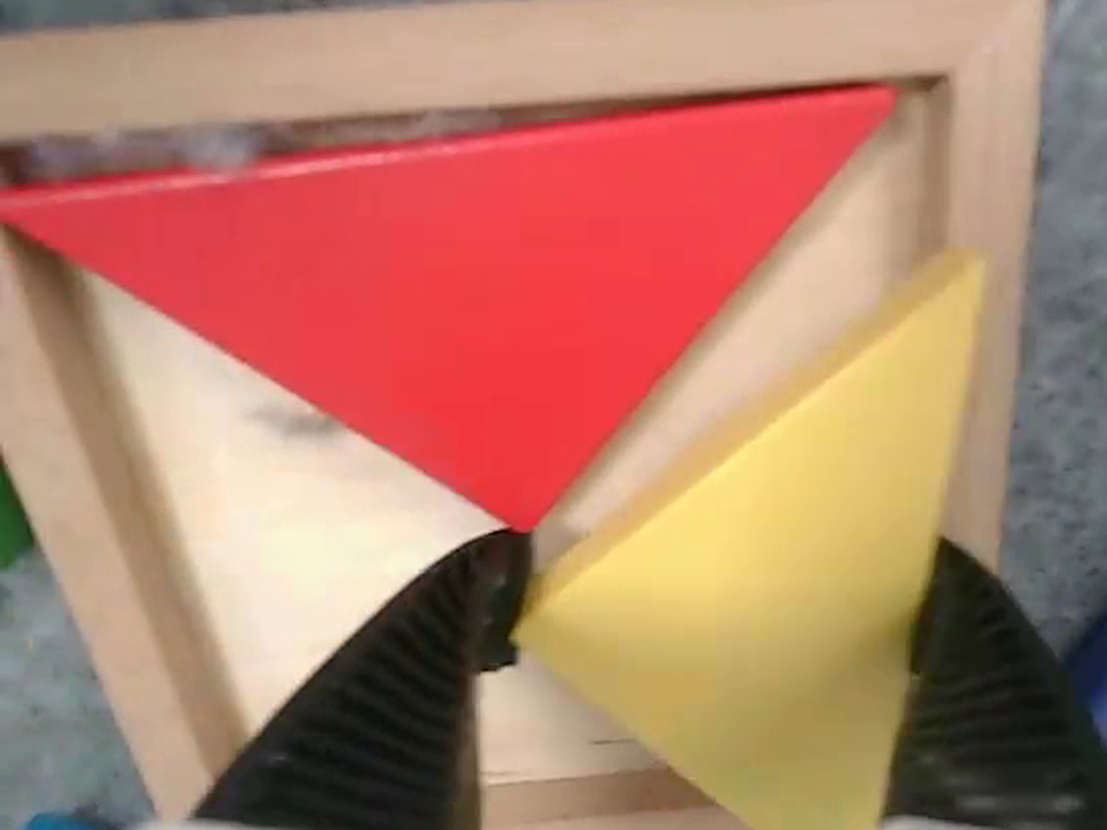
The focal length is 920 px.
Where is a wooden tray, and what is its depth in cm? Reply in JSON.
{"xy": [998, 127], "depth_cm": 10.2}
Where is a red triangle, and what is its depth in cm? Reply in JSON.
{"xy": [450, 269], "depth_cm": 10.4}
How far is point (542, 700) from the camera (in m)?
0.14
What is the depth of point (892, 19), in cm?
9.7
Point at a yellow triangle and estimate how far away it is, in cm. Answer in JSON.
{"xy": [784, 635], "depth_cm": 11.3}
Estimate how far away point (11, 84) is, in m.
0.09
